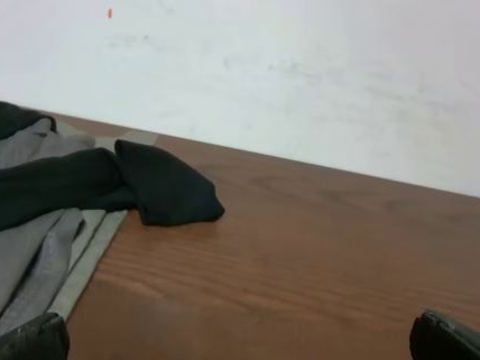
gripper to the black garment seen at (x=14, y=184): go left or go right?
That's left.

How far to go forward till I'm level with the black garment seen at (x=14, y=184)?
Around 22.6 cm to go.

